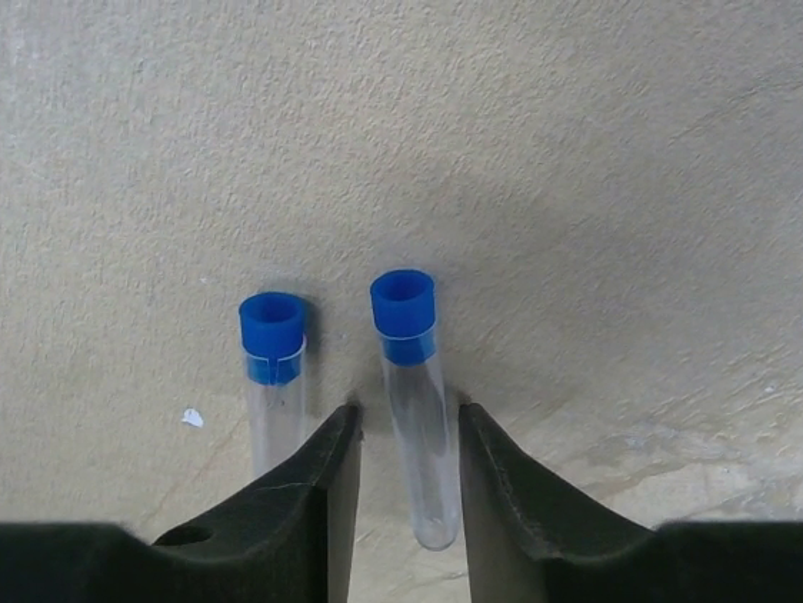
required jaw opening for the blue-capped vial near (402, 289) ... 0.5 inches
range to the blue-capped vial near (402, 289) ... 4.9 inches
